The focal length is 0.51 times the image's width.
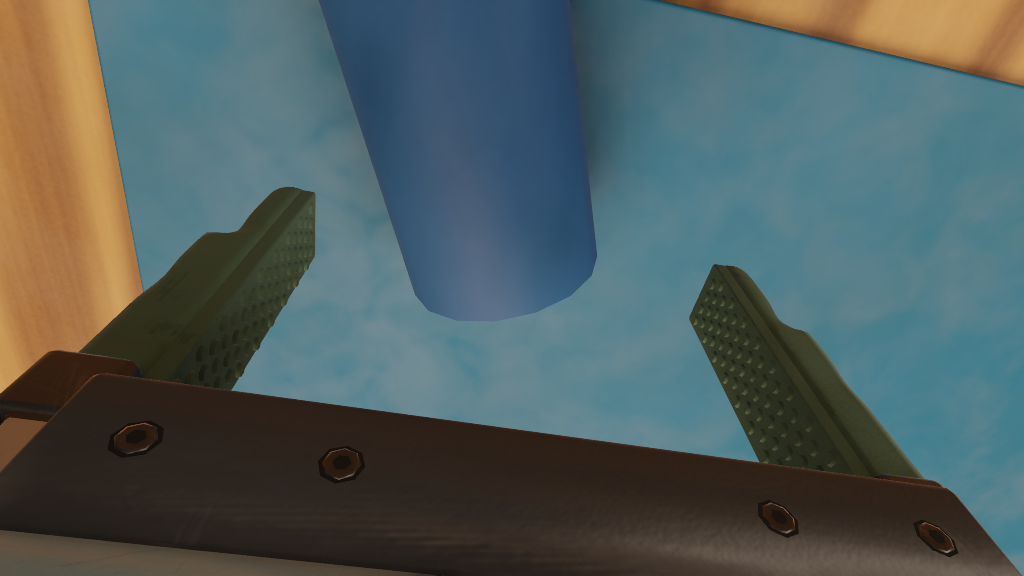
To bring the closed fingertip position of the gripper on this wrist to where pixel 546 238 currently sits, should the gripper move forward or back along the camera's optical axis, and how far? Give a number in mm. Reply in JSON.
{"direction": "forward", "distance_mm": 37}

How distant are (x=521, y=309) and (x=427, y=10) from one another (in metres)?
0.102

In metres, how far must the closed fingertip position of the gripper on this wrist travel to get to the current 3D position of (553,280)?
0.048

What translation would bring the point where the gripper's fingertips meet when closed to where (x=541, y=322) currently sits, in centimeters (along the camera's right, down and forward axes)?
(1.5, 2.7, 14.7)

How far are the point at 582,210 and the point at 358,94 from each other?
0.086 metres

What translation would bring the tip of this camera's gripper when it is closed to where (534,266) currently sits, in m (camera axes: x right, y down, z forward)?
(0.007, 0.000, 0.039)

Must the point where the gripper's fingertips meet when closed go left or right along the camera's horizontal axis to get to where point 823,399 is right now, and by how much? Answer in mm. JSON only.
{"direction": "right", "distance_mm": 61}

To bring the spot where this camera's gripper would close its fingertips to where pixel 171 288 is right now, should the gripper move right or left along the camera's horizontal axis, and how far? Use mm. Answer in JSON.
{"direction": "left", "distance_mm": 62}

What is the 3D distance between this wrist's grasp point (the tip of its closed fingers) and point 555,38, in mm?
71

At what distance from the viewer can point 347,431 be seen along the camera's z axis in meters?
0.061

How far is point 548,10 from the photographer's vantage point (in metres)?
0.160

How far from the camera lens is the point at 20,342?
0.313 metres

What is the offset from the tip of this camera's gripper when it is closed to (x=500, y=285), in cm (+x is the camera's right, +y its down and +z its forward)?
(-0.5, 0.7, 4.0)

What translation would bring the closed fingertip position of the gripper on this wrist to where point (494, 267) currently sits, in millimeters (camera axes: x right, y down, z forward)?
(-7, 1, 36)

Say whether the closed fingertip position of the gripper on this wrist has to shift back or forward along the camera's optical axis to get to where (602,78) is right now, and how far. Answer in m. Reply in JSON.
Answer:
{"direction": "forward", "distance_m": 0.078}

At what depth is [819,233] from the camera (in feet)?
0.889

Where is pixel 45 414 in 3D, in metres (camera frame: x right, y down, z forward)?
(-0.058, 0.016, 0.067)

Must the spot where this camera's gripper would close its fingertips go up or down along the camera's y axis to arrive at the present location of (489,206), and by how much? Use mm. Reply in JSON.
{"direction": "up", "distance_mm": 19}

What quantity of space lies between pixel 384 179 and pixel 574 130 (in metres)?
0.068

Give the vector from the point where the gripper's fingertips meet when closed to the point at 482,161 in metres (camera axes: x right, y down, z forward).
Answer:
(-0.010, -0.032, 0.016)
